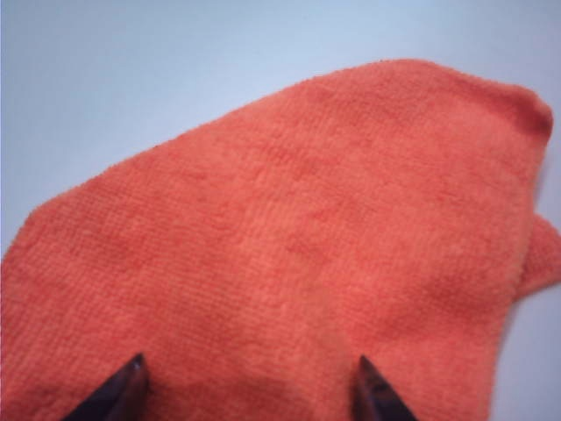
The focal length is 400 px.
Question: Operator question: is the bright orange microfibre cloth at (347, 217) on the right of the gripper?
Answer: Yes

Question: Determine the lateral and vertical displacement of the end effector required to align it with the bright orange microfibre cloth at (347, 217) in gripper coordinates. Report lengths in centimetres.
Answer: Right: 2.6 cm, up: 2.1 cm

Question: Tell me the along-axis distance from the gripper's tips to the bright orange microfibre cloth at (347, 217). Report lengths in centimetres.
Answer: 3.7 cm

